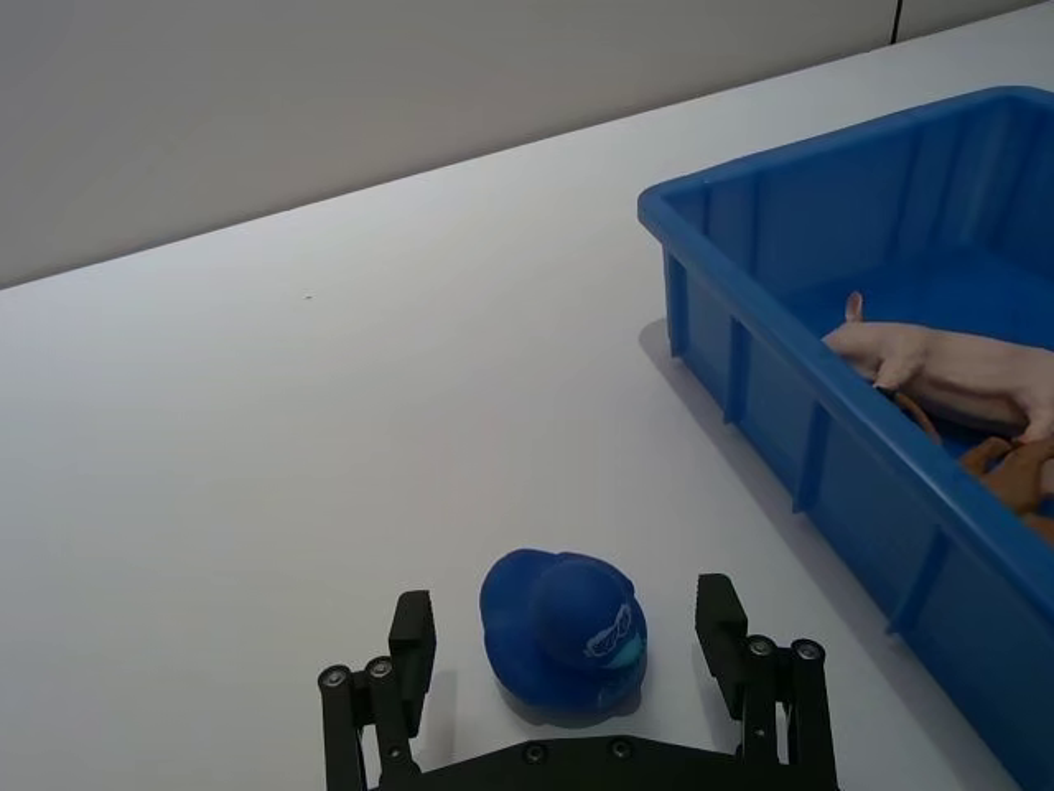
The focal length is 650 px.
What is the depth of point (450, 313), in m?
0.33
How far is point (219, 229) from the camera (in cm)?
46.0
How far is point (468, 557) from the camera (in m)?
0.22
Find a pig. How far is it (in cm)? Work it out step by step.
Position in the image: (990, 386)
Endpoints: (930, 413), (955, 333)
Apparent size = √((955 - 930)² + (413 - 333)²) = 84 px
Physical size ≈ 2.8 cm
Depth = focal length × physical size / apparent size = 650 × 2.8 / 84 = 21.7 cm
